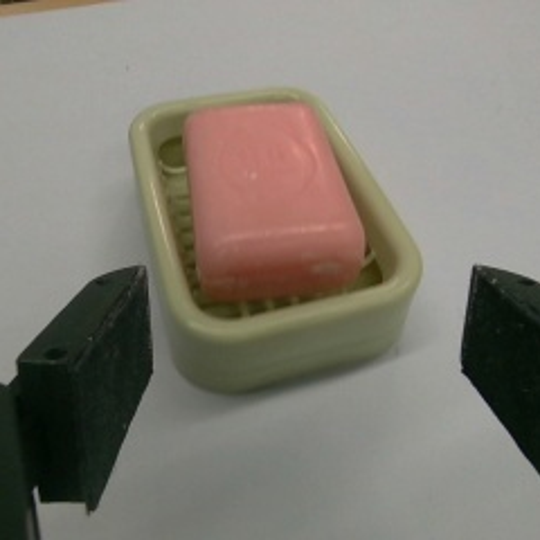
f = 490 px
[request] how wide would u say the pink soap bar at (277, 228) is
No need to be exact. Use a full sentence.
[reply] Width-wise, the pink soap bar at (277, 228) comes in at 5 centimetres.
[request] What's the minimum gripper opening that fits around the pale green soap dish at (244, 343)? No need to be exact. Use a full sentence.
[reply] A gripper closing on the pale green soap dish at (244, 343) needs an opening of about 9 centimetres.
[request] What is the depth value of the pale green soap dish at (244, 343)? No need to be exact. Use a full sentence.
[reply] Looking through the camera, the pale green soap dish at (244, 343) is about 14 centimetres away.
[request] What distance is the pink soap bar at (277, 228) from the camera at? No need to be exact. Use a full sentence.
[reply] In camera coordinates, the pink soap bar at (277, 228) has a depth of 15 centimetres.
